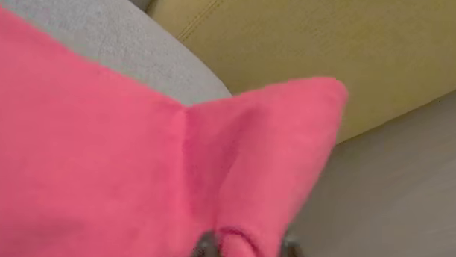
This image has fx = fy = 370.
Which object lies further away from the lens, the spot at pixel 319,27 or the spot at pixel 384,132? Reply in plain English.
the spot at pixel 384,132
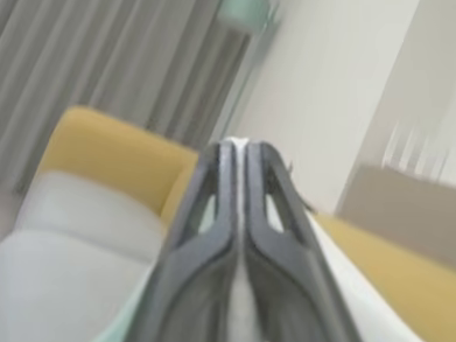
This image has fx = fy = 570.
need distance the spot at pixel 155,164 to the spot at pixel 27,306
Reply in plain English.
Roughly 187.3cm in a straight line.
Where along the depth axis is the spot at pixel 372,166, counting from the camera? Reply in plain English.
193.3cm from the camera.
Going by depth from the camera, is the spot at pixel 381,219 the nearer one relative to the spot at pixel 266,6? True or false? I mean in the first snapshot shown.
False
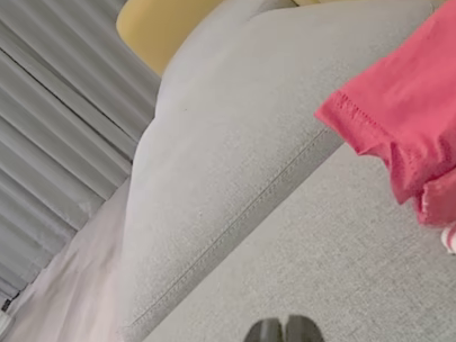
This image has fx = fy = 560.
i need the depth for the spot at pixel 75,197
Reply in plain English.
Estimated at 390.5cm.
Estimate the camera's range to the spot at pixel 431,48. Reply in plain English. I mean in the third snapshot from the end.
Around 40.2cm.
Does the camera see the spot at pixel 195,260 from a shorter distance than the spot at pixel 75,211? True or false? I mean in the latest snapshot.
True
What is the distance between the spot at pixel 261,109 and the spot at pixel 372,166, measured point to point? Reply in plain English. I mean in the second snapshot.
Around 123.5cm, point to point.
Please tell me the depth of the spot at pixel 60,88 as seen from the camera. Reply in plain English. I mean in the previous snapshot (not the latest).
The camera is 350.4cm from the spot at pixel 60,88.
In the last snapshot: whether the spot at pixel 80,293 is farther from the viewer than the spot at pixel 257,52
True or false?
True
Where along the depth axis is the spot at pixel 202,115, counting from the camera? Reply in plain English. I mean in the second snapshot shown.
Roughly 379.6cm.
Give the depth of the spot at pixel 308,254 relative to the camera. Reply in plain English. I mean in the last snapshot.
About 31.0cm from the camera.
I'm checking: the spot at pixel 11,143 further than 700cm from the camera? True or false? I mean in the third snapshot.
False
